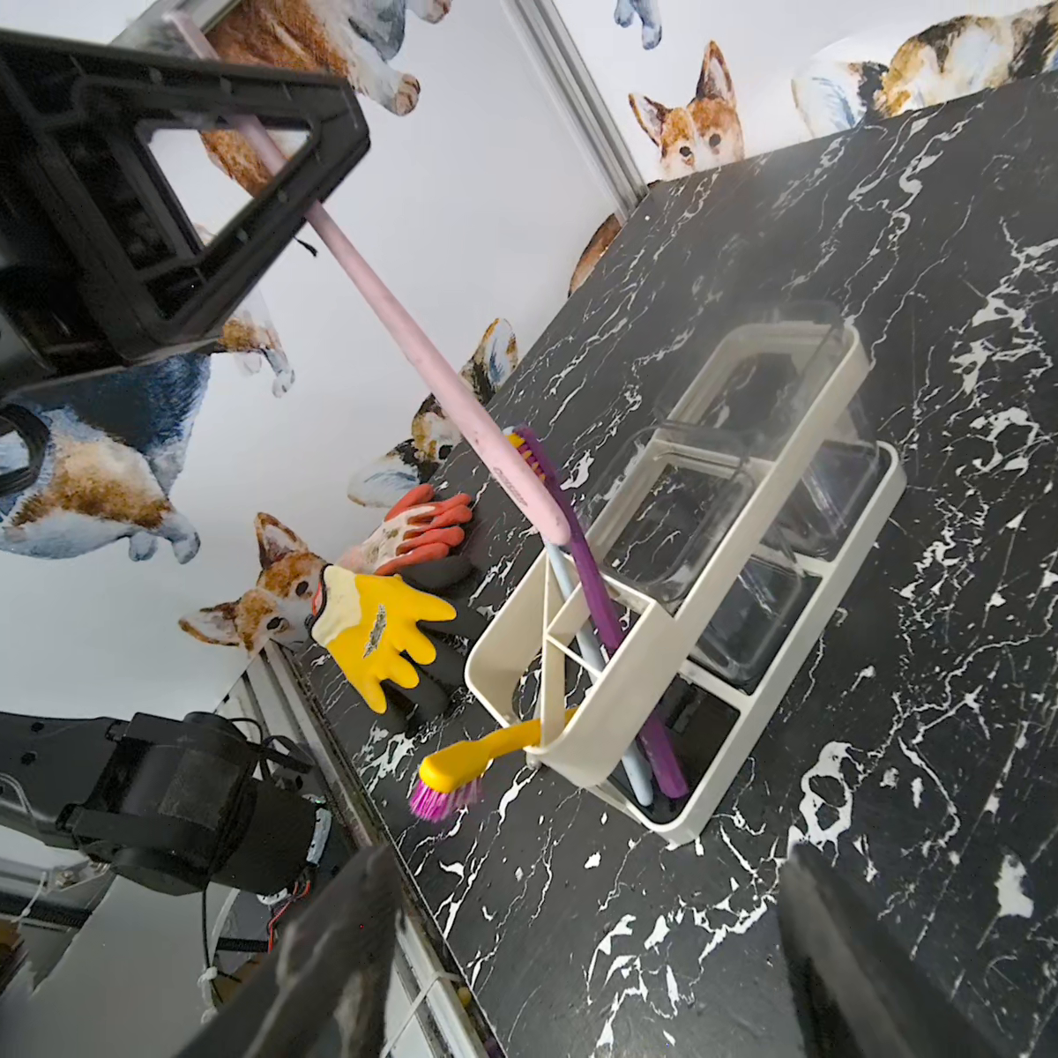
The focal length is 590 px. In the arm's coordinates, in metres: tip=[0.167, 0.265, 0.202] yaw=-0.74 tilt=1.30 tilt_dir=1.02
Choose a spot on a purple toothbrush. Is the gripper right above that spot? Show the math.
Purple toothbrush: at (594, 594)
Going straight down, the gripper lands at: (900, 1033)
Error right in the image ≈ -0.047 m
Error up in the image ≈ 0.124 m
Image right, in the arm's axes = (cos(yaw), sin(yaw)) = (cos(-0.74), sin(-0.74)) = (0.738, -0.674)
Image up, in the arm's axes = (-sin(yaw), cos(yaw)) = (0.674, 0.738)
Move = error right × image right + error up × image up = -0.047 × (0.738, -0.674) + 0.124 × (0.674, 0.738) = (0.049, 0.123) m
Target = tip + move = (0.167, 0.265) + (0.049, 0.123) = (0.216, 0.388) m
Length of the move = √(0.049² + 0.123²) = 0.132 m
Lined up (within 0.02 m)? 0.132 ≥ 0.02, so no
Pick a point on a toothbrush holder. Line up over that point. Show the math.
Toothbrush holder: at (622, 725)
Going straight down, the gripper lands at: (900, 1033)
Error right in the image ≈ -0.052 m
Error up in the image ≈ 0.084 m
Image right, in the arm's axes = (cos(yaw), sin(yaw)) = (cos(-0.74), sin(-0.74)) = (0.738, -0.674)
Image up, in the arm's axes = (-sin(yaw), cos(yaw)) = (0.674, 0.738)
Move = error right × image right + error up × image up = -0.052 × (0.738, -0.674) + 0.084 × (0.674, 0.738) = (0.018, 0.097) m
Target = tip + move = (0.167, 0.265) + (0.018, 0.097) = (0.185, 0.362) m
Length of the move = √(0.018² + 0.097²) = 0.099 m
Lined up to begin with (within 0.02 m)? 0.099 ≥ 0.02, so no
